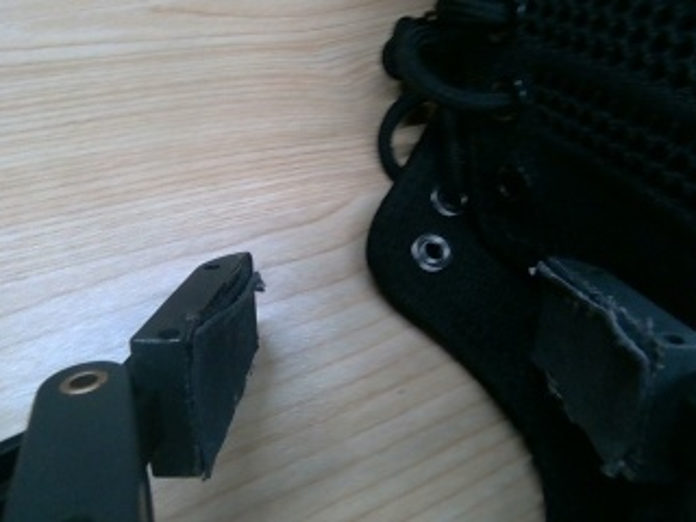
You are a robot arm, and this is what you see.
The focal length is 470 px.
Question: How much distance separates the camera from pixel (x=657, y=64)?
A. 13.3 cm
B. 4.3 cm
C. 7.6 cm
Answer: C

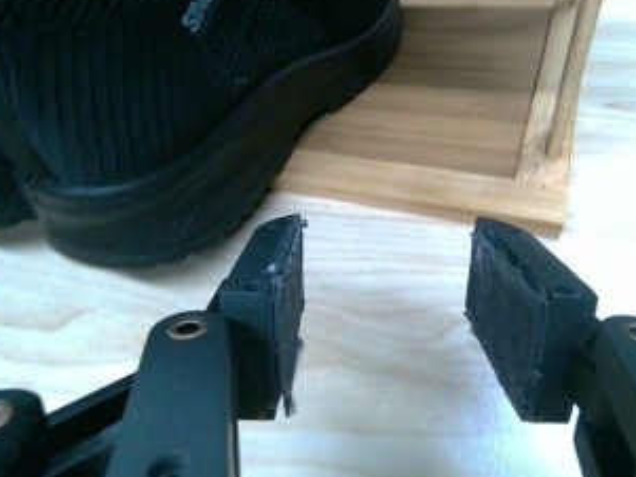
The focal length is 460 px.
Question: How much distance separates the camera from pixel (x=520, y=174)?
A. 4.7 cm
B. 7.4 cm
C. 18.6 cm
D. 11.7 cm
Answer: C

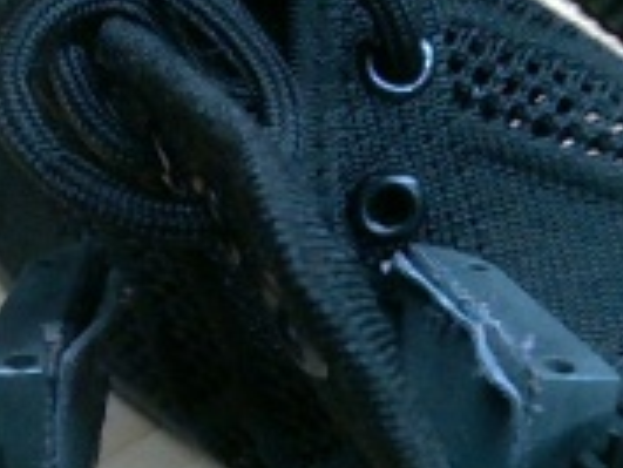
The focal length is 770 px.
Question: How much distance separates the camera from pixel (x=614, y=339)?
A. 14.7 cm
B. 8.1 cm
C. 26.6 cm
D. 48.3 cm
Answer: A

